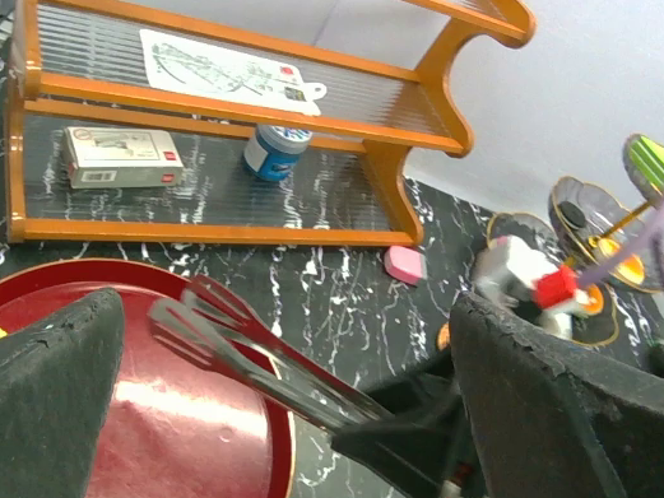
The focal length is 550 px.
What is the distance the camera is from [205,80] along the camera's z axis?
0.508 m

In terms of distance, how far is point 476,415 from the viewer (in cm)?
13.2

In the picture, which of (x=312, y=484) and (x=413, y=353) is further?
(x=413, y=353)

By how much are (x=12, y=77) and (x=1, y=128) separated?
0.285 ft

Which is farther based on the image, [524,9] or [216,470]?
[524,9]

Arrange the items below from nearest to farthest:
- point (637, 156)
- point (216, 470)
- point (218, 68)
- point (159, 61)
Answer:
point (216, 470)
point (159, 61)
point (218, 68)
point (637, 156)

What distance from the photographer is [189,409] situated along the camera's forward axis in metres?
0.472

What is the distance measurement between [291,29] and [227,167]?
0.689 ft

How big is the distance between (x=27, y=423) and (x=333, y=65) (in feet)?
2.008

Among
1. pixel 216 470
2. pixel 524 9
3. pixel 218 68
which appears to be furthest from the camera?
pixel 524 9

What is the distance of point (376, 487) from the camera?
0.522 m

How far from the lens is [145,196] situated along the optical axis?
0.589m

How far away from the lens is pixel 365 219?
2.472 feet

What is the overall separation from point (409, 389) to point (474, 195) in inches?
24.18

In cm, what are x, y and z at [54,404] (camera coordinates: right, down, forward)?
(-5.3, 3.0, 10.1)

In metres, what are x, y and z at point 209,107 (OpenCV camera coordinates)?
(-0.110, -0.127, 0.484)

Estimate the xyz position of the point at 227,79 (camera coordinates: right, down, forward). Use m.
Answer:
(-0.102, -0.164, 0.525)

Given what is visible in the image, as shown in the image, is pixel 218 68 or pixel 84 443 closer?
pixel 84 443

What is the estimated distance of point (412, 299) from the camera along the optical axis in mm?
705

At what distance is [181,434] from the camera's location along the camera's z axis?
0.456 m

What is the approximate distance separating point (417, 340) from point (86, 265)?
0.382 meters

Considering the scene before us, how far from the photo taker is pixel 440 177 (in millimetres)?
906

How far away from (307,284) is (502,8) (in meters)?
0.381
